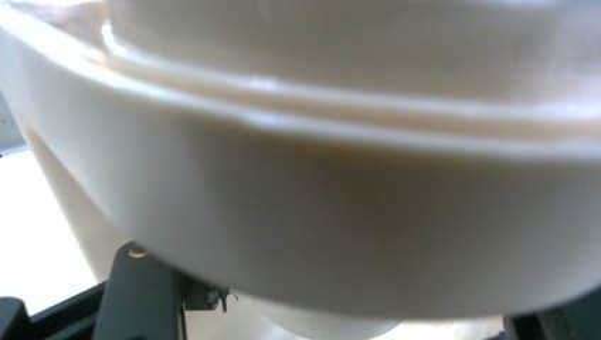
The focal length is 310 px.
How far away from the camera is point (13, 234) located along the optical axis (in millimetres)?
274

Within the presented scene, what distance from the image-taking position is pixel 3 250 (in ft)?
0.85

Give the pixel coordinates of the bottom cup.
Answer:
(340, 234)

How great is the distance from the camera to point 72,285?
0.23 metres

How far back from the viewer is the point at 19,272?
0.24 meters

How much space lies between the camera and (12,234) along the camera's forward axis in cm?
27.4
